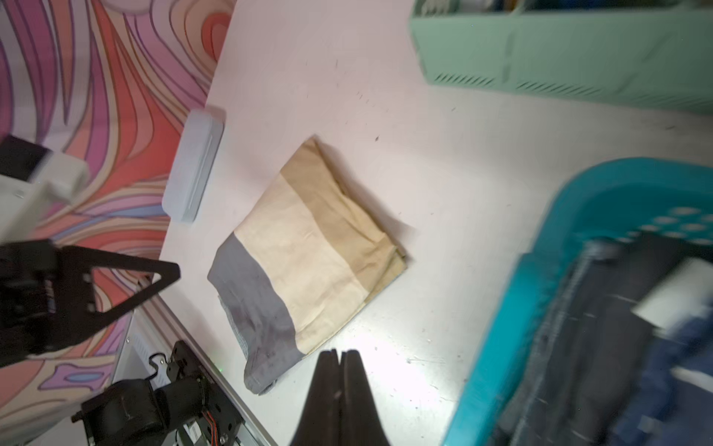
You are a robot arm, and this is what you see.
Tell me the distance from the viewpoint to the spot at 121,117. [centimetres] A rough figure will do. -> ~47 centimetres.
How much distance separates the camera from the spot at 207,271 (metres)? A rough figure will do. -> ~0.46 metres.
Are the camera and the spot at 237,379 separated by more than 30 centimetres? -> Yes.
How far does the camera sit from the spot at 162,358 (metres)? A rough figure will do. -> ~0.46 metres.
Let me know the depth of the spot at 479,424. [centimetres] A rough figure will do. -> ~15 centimetres.
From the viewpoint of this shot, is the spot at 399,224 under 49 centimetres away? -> Yes.
